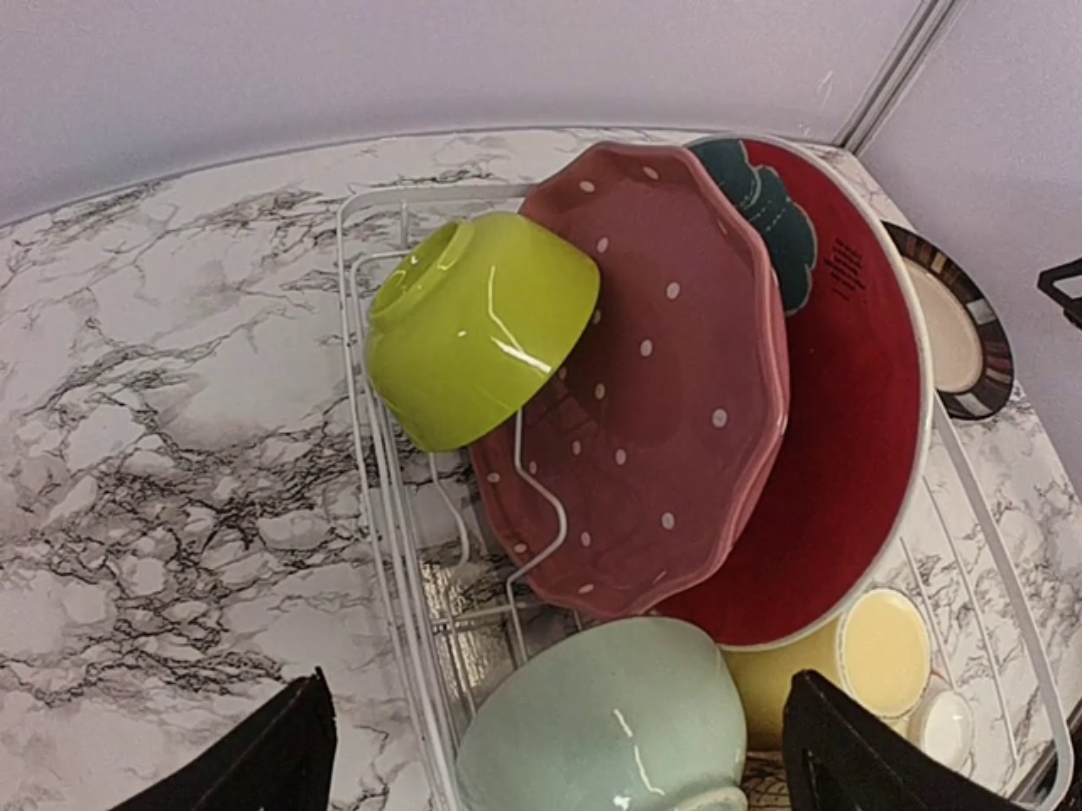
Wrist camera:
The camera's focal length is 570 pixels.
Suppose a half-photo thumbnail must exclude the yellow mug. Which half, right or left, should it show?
Left.
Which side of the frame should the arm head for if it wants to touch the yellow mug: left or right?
Right.
